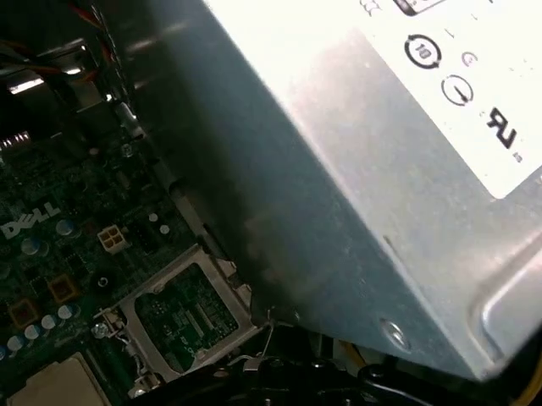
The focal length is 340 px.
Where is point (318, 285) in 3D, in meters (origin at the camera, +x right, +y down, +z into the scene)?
(0.011, 0.018, 0.076)

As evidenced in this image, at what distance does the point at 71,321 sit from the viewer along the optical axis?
0.16m

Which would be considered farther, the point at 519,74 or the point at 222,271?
the point at 222,271

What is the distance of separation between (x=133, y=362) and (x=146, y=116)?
0.385ft

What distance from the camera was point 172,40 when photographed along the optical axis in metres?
0.07

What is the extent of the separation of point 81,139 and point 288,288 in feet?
0.44

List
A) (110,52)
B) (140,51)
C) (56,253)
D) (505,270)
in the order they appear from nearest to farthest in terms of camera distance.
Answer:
(505,270) → (140,51) → (110,52) → (56,253)

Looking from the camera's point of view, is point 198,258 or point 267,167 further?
point 198,258

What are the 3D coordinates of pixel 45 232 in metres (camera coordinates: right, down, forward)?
(-0.112, 0.012, 0.166)

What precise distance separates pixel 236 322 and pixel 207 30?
0.14m

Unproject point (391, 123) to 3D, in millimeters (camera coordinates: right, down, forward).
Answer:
(18, -12, 49)

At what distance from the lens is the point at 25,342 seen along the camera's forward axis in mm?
149

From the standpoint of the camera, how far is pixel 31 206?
168mm

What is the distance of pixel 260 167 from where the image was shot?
6.7 cm

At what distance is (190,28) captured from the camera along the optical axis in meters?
0.06

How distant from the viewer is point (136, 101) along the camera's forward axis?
0.16m

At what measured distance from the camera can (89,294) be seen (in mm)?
161

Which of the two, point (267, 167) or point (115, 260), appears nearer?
point (267, 167)

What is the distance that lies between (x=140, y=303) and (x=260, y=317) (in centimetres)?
6.0

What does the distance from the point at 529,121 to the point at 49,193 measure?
195 mm

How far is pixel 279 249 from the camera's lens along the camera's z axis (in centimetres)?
8.7

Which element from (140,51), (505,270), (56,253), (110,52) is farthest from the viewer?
(56,253)

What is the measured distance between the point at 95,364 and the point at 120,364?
0.036 ft
